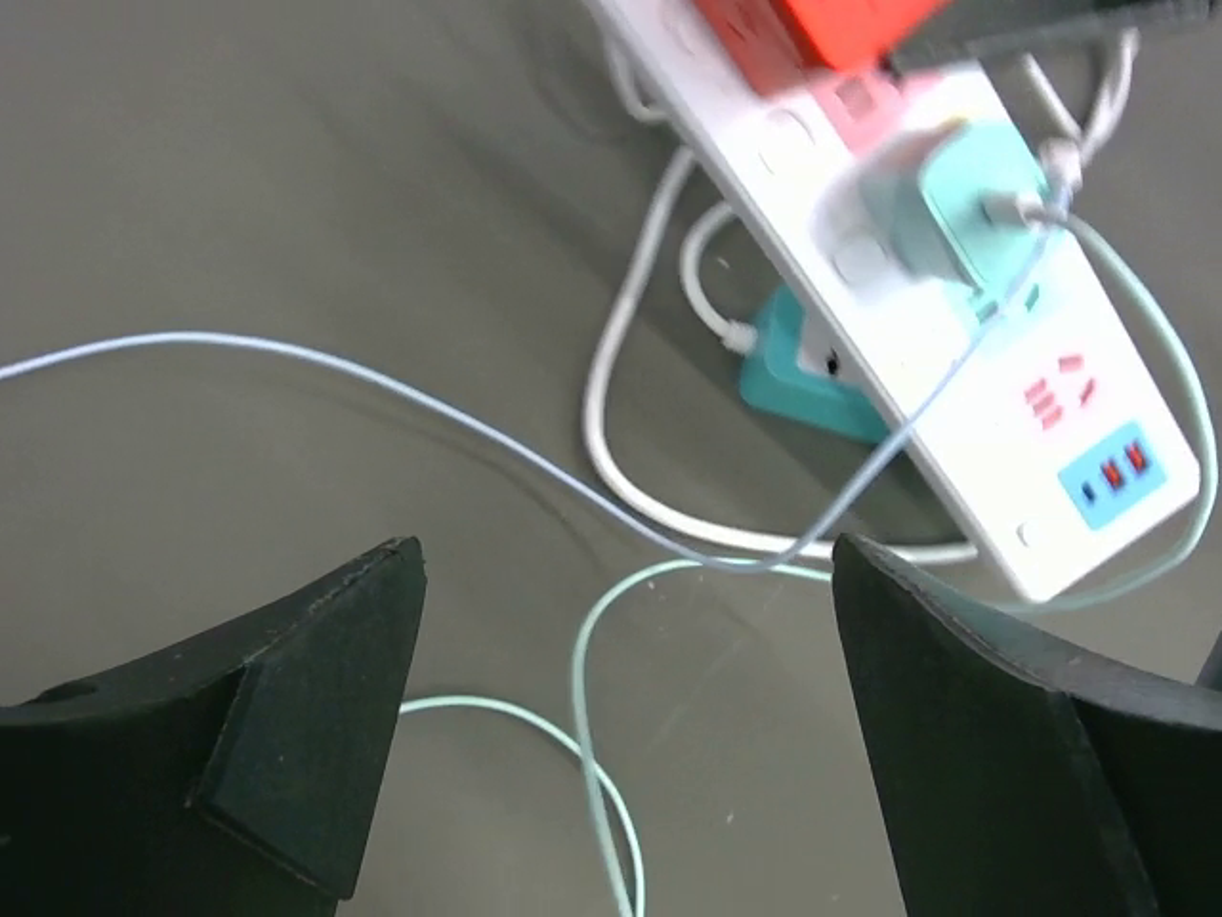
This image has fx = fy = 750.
Edge to edge, how wide is the plug at pixel x=927, y=195? (in inches) Answer: 1.7 inches
From the camera, how far is the plug at pixel x=927, y=195? (in inches) Answer: 7.3 inches
